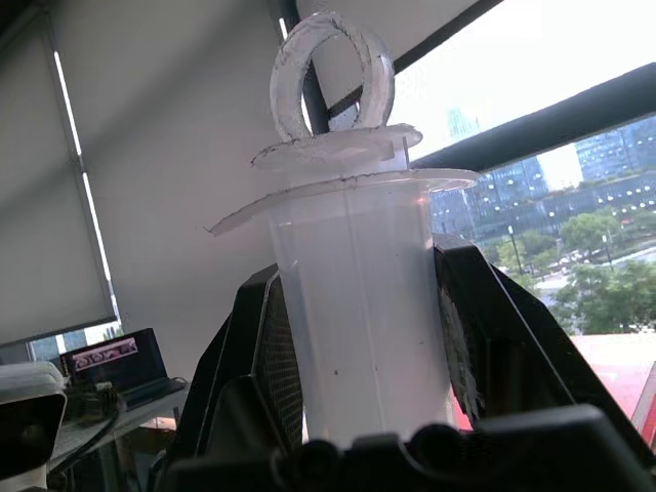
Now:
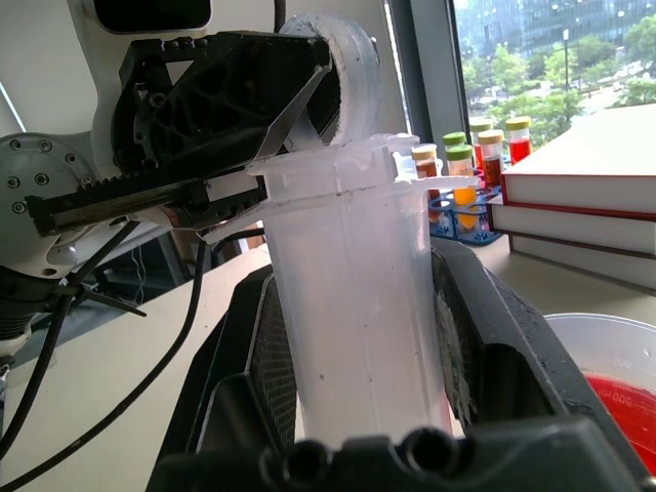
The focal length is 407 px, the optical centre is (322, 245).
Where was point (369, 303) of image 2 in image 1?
moved
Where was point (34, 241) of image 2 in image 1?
out of view
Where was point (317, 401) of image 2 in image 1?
moved
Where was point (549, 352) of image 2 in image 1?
on the gripper
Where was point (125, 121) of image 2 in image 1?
out of view
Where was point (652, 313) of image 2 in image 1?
out of view
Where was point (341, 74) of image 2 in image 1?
moved
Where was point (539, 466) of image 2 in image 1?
on the gripper
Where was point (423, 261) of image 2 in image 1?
moved
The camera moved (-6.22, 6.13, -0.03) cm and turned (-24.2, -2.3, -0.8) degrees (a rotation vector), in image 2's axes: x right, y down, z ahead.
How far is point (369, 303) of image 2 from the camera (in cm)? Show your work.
Same point in image 1: it moved, so can't triangulate
Depth by eye ≈ 8.0 cm
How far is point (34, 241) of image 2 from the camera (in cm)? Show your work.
Same point in image 1: out of view, so can't triangulate
Depth by eye ≈ 19.4 cm
